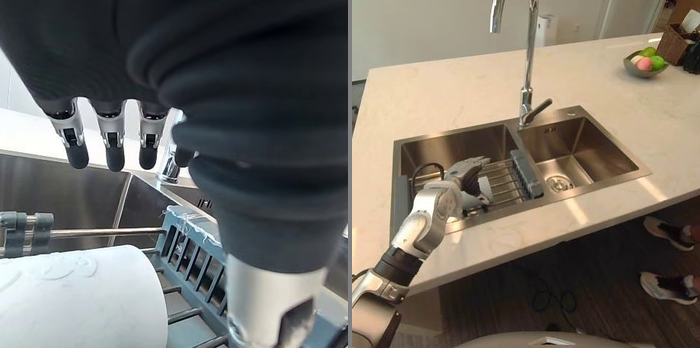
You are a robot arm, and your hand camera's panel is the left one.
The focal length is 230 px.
Q1. For the white cup at column 41, row 302 and the spot at pixel column 140, row 211, whose distance to the camera is larger?
A1. The spot at pixel column 140, row 211.

Q2. Tell which is farther away: the spot at pixel column 320, row 267 or the spot at pixel column 318, row 75.
A2. The spot at pixel column 320, row 267.

Q3. From this vantage point, how far off is the spot at pixel column 66, row 324?
A3. 3.3 inches.

Q4. Can you tell how far the spot at pixel column 319, row 86 is from the camera?
A4. 1.9 inches.

Q5. I'd like the distance from the camera to the spot at pixel column 261, row 342.
A5. 3.1 inches.

Q6. What's the camera depth reading for the spot at pixel column 262, row 197?
A6. 2.2 inches.

Q7. From the white cup at column 41, row 302, how far is the spot at pixel column 320, row 267?
A7. 3.9 inches.

